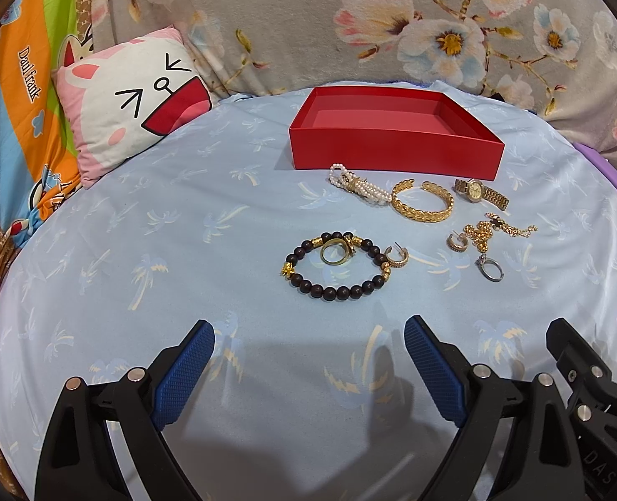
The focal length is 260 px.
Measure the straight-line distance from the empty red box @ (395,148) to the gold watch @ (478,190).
9.5 cm
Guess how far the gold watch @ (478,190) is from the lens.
20.7 cm
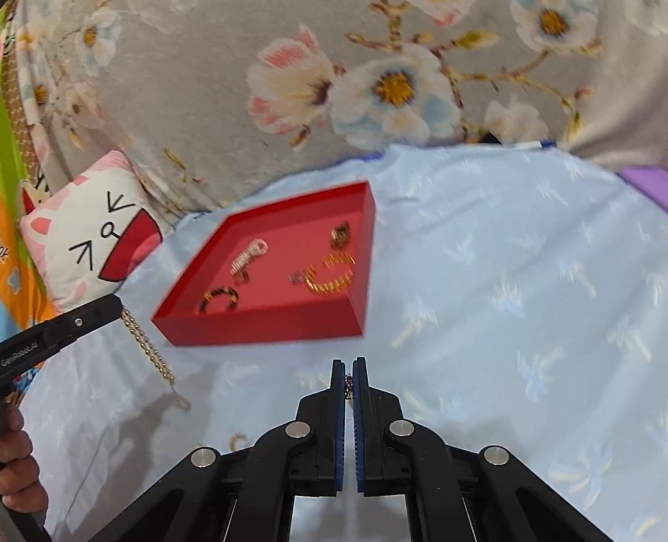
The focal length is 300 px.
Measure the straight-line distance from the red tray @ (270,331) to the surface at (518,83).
52.5 cm
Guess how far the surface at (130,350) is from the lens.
35.5 cm
